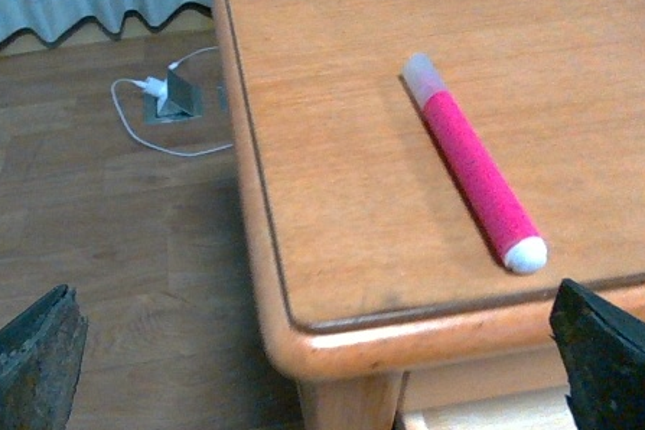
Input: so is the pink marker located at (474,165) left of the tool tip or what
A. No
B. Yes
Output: A.
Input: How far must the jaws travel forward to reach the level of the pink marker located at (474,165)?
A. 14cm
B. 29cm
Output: A.
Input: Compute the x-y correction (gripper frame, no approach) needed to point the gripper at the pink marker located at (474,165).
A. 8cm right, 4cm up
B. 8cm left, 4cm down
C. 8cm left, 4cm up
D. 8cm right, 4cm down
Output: D.
